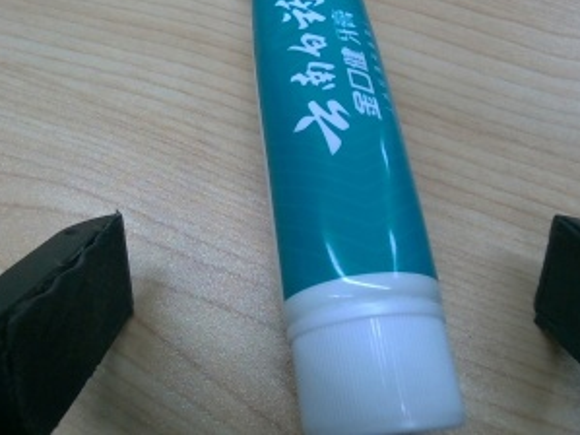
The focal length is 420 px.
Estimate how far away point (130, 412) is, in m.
0.090
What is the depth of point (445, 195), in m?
0.112
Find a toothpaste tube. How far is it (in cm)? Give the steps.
Location: (340, 185)
Endpoints: (274, 210), (416, 189)
Size in the image = sqrt((416 - 274)^2 + (210 - 189)^2) = 144 px
True size: about 2.9 cm
Distance = focal length * true size / size in the image = 420 * 2.9 / 144 = 8.5 cm
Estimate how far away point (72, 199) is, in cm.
11.1
